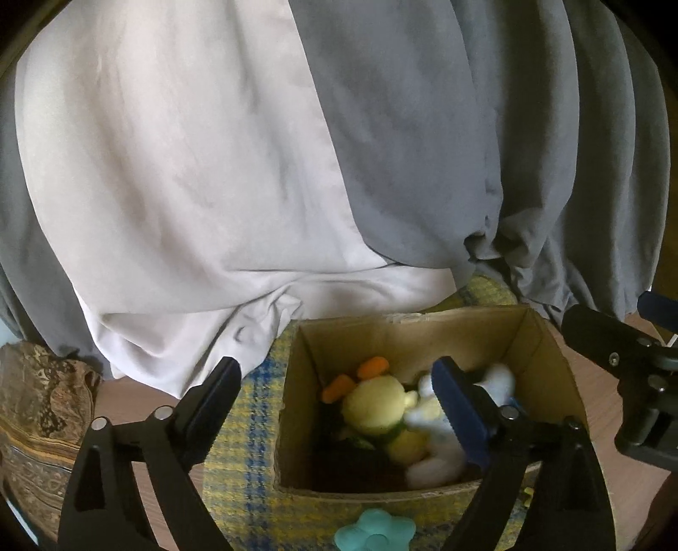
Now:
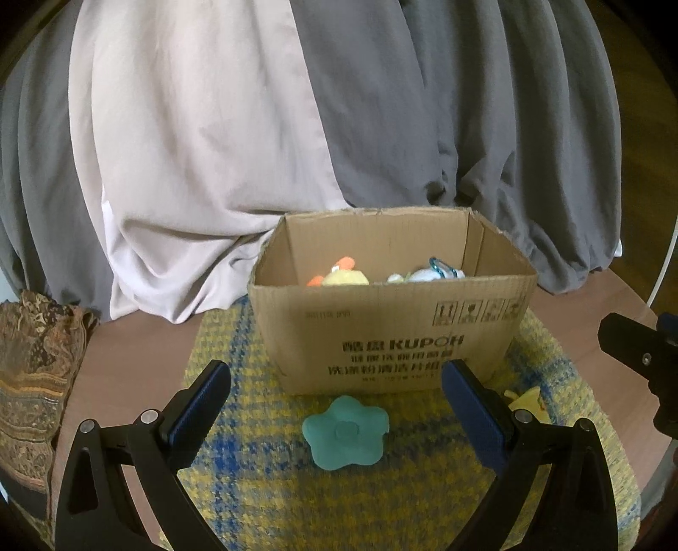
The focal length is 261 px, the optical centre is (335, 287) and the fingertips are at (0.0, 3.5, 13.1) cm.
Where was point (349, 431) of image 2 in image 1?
[379, 543]
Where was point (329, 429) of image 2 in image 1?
[360, 542]
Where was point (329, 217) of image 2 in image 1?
[358, 325]
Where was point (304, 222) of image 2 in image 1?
[326, 328]
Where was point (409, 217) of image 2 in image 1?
[459, 320]
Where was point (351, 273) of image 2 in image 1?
[385, 386]
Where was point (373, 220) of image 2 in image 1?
[413, 326]
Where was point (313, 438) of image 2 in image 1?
[345, 548]
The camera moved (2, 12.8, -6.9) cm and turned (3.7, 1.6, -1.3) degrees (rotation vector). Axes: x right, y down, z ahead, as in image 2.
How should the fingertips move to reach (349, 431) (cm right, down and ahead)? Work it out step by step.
In image 1: (379, 543)
Lens distortion: too large to triangulate
Estimated depth ~ 20.9 cm
Right of the camera ~ 1.2 cm
Down from the camera ~ 13.0 cm
From the fingertips = (right, down, depth) - fingertips = (1.2, 13.0, 20.9) - (0.0, 3.5, 13.1) = (1.2, 9.5, 7.8) cm
Between the fingers? no
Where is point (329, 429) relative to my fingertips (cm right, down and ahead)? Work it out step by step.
In image 1: (360, 542)
Lens distortion: too large to triangulate
Estimated depth ~ 21.3 cm
Right of the camera ~ -0.6 cm
Down from the camera ~ 12.9 cm
From the fingertips = (right, down, depth) - fingertips = (-0.6, 12.9, 21.3) - (0.0, 3.5, 13.1) = (-0.6, 9.4, 8.2) cm
Between the fingers? no
